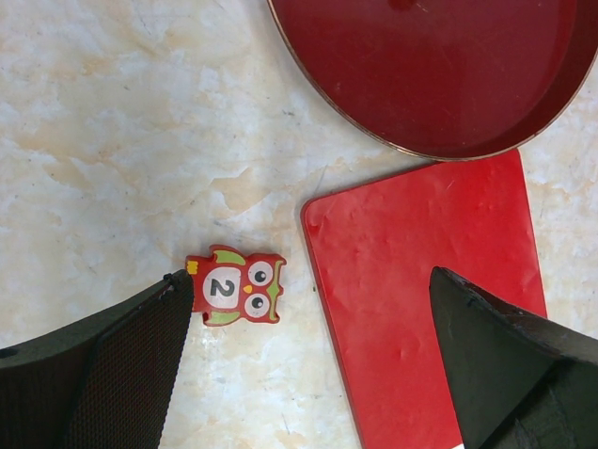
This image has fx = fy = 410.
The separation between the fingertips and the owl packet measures 14.4 cm.
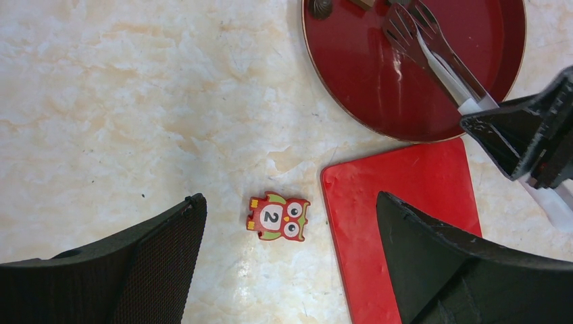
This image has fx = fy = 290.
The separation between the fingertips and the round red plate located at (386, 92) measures 27.7 cm.
